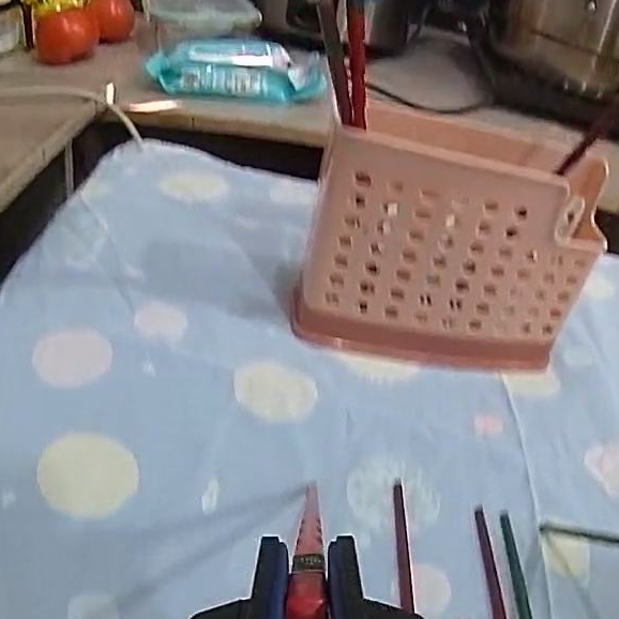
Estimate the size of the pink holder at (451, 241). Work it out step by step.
Real size ≈ 15.9 cm
Edges: (431, 363), (480, 126)
Size in pixels = √((480 − 431)² + (363 − 126)²) = 242 px
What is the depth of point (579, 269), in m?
0.40
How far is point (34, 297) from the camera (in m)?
0.41
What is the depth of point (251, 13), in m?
0.77
